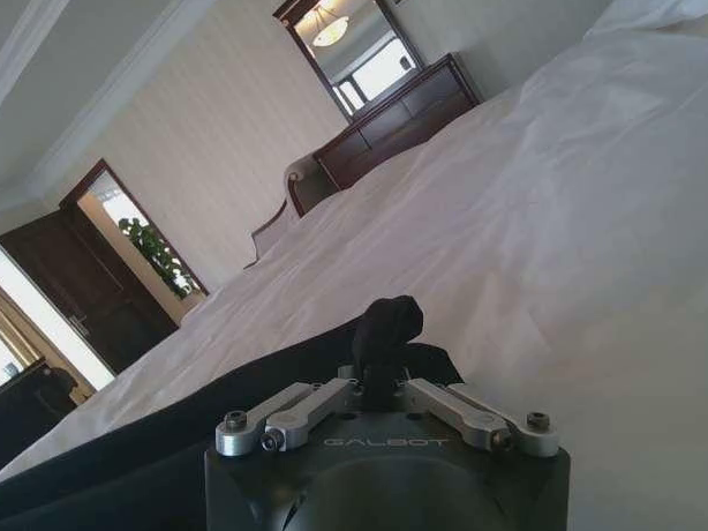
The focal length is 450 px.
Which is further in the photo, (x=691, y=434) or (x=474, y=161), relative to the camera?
(x=474, y=161)

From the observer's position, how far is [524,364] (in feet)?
0.72

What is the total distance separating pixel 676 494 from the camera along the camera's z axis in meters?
0.13

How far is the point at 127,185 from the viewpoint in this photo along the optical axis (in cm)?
437.3

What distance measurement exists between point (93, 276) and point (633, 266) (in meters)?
5.18

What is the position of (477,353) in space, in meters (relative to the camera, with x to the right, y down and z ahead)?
(0.070, 0.050, 0.253)

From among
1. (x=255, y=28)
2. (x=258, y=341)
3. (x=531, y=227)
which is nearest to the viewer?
(x=531, y=227)

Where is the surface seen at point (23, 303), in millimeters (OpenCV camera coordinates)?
(-3234, 368, 4348)

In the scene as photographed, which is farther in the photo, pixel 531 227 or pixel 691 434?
pixel 531 227

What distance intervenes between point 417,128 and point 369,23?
90.1 centimetres

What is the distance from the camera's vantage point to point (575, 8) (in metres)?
2.85

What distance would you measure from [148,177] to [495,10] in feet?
10.74

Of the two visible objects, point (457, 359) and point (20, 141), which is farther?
point (20, 141)

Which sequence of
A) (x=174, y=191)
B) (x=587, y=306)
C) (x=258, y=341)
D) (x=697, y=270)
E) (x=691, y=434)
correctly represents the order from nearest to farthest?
1. (x=691, y=434)
2. (x=697, y=270)
3. (x=587, y=306)
4. (x=258, y=341)
5. (x=174, y=191)

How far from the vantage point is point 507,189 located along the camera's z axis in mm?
471

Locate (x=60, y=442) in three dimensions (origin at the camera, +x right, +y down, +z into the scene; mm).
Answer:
(-433, 262, 654)

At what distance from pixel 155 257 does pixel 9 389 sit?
2998 millimetres

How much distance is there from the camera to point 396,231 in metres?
0.58

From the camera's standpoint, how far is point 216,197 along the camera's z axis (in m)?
4.16

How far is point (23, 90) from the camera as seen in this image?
3.21 m

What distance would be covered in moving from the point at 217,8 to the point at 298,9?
69.0 centimetres

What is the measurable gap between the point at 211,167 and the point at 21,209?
2.07 m

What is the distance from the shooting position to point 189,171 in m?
4.12
